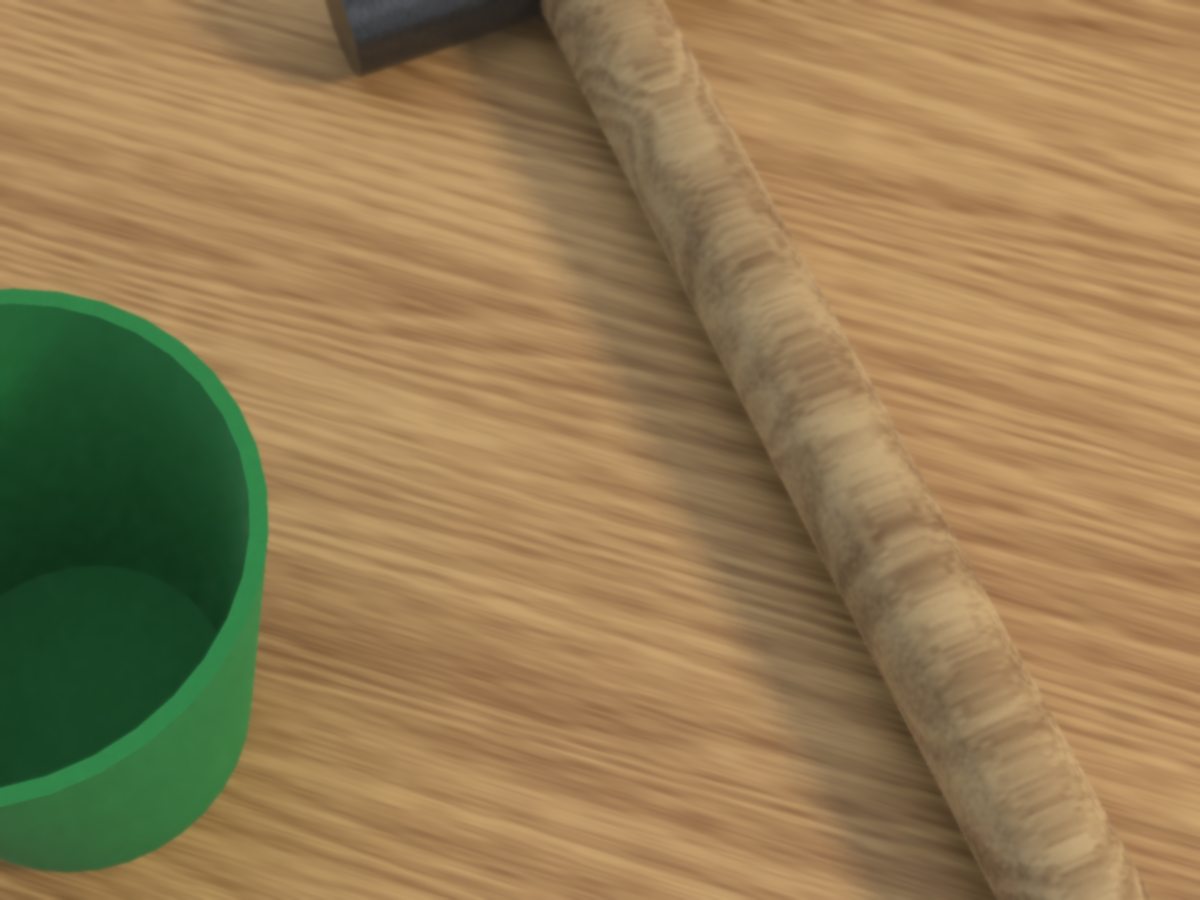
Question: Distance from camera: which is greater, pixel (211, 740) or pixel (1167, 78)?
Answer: pixel (1167, 78)

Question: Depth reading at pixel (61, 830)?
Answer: 348 mm

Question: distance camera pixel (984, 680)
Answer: 389 mm

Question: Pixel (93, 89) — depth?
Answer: 476 mm

